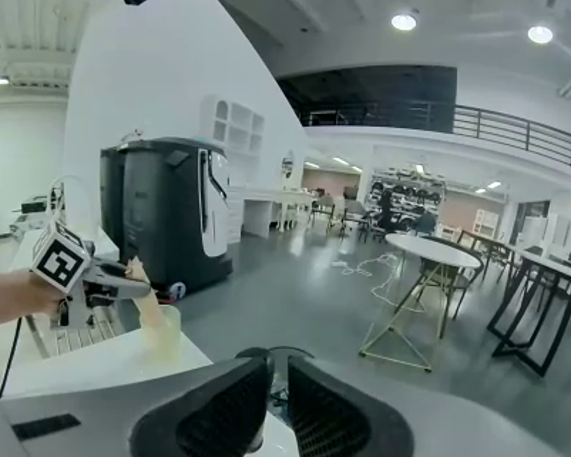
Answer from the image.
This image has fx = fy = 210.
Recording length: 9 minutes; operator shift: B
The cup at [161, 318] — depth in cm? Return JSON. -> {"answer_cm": 36}
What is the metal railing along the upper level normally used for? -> It keeps people from falling off the edge of the upper floor.
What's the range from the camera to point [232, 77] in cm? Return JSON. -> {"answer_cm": 277}
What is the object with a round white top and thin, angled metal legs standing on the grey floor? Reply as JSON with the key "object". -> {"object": "table"}
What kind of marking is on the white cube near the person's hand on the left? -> A black-and-white square fiducial marker
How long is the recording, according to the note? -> 9 minutes
